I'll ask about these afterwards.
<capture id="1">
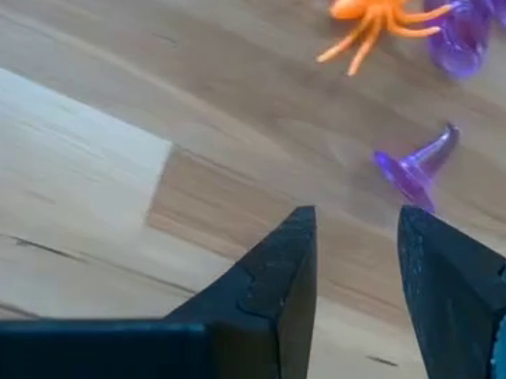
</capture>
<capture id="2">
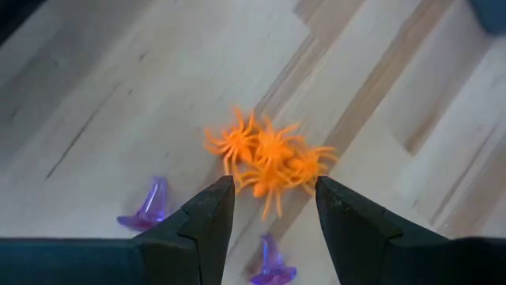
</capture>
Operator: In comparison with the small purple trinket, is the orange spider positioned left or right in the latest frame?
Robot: right
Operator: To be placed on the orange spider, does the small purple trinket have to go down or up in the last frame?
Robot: up
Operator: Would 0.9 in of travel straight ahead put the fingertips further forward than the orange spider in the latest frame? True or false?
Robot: true
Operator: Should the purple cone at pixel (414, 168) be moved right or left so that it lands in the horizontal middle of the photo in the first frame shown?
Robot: left
